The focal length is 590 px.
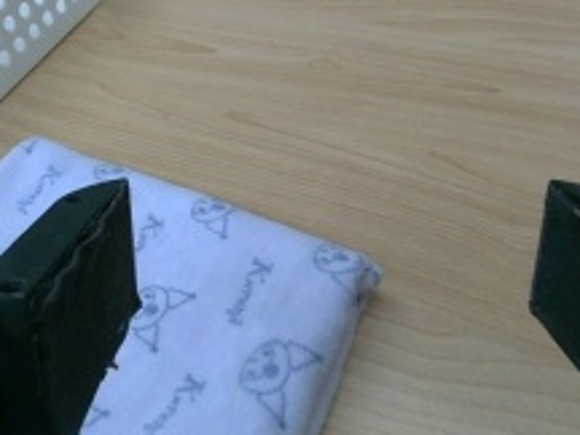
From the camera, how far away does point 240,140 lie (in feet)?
1.030

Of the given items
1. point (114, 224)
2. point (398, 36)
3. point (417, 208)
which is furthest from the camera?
point (398, 36)

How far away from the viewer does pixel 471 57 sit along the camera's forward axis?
0.337 metres

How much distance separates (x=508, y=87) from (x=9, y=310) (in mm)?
306

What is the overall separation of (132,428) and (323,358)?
68mm

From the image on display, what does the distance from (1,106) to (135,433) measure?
24.7 cm

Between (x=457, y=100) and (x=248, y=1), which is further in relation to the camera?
(x=248, y=1)

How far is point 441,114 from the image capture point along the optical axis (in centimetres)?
31.0

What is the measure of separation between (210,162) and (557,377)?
7.34 inches

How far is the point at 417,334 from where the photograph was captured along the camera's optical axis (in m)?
0.235

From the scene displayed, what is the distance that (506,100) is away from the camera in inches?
12.27

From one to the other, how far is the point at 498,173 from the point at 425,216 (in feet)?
0.146

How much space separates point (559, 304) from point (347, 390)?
144mm

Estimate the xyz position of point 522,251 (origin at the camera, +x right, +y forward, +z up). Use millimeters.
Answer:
(100, 253, -14)

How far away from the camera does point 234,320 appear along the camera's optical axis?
221 mm

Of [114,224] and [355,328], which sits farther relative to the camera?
[355,328]

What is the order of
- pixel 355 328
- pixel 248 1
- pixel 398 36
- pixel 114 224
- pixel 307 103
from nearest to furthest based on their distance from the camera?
1. pixel 114 224
2. pixel 355 328
3. pixel 307 103
4. pixel 398 36
5. pixel 248 1

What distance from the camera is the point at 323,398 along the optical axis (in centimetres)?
20.7

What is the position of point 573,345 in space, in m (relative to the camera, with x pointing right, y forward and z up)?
(0.042, 0.089, -0.019)

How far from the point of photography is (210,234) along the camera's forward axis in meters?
0.240

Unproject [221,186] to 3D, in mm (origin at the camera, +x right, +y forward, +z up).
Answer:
(-35, 295, 16)

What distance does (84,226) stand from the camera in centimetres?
8.1

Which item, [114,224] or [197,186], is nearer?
[114,224]
